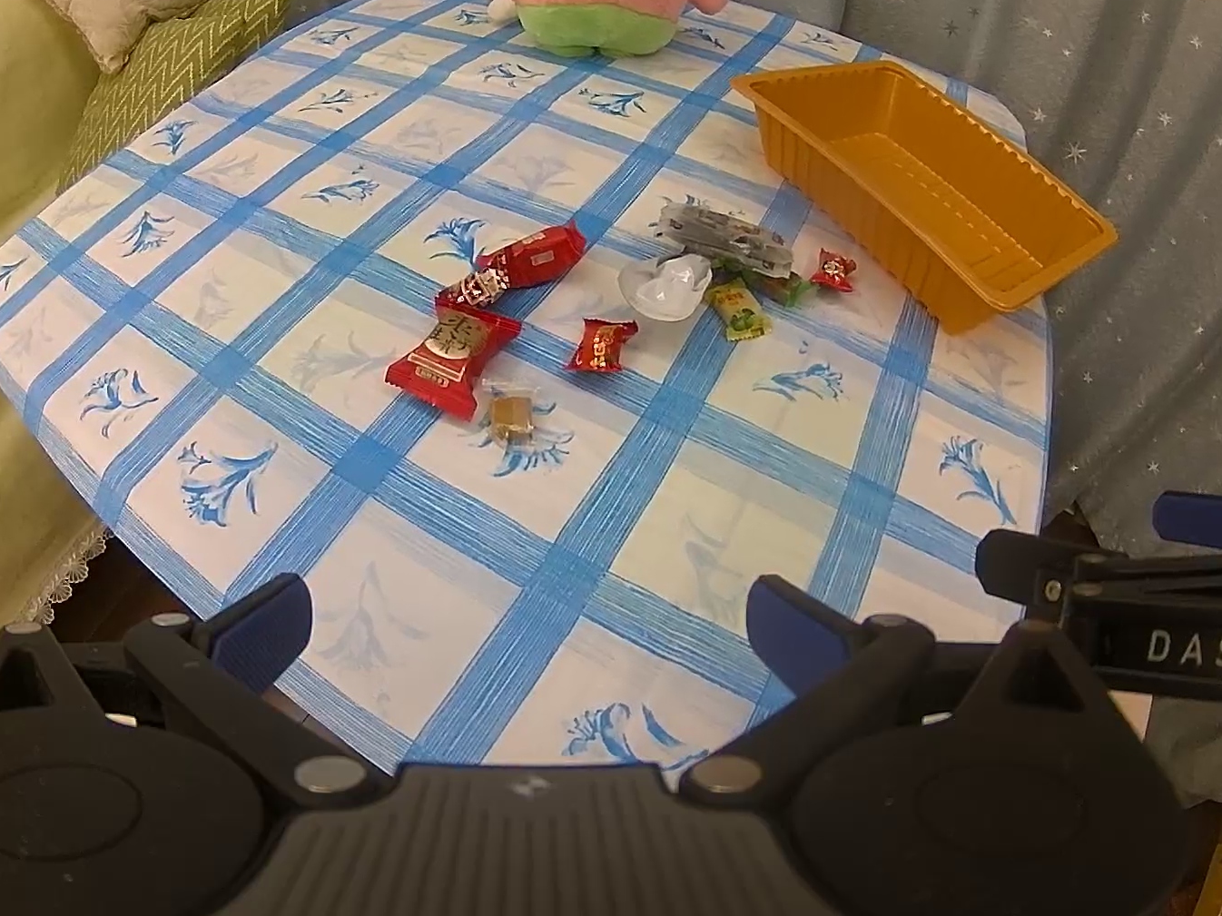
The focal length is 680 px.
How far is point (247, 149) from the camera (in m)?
0.523
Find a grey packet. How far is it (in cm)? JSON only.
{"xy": [724, 237], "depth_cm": 38.1}
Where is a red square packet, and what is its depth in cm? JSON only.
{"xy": [454, 355], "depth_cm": 34.5}
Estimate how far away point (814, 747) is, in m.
0.063
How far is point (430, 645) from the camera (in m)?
0.283
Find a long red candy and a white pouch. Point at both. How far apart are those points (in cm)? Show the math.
Long red candy: at (531, 261), depth ≈ 39.7 cm
White pouch: at (665, 287), depth ≈ 36.9 cm
Offset across the image ≈ 7.7 cm
Depth offset = 39.7 − 36.9 = 2.8 cm
Distance = √(offset across the image² + depth offset²) = √(7.7² + 2.8²) = 8.2 cm
